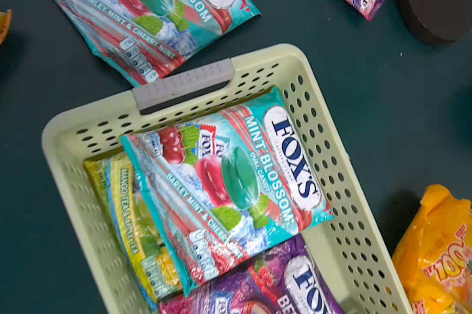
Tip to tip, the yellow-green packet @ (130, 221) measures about 120 millimetres.
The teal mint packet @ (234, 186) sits 275 millimetres from the camera.
